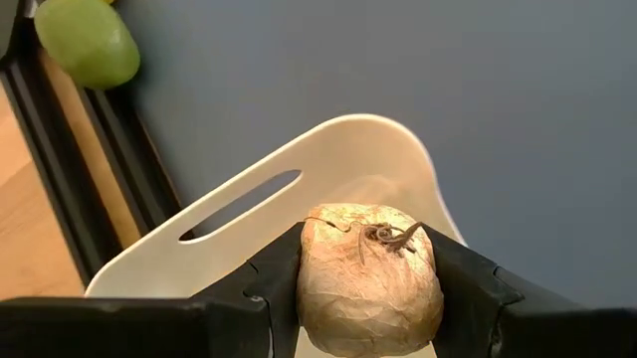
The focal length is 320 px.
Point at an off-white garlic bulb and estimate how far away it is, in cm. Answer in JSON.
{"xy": [370, 302], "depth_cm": 7.2}
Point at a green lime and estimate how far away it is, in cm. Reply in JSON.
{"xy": [87, 41], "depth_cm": 17.9}
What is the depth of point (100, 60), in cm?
18.3
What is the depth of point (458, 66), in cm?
16.9
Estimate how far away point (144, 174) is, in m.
0.197
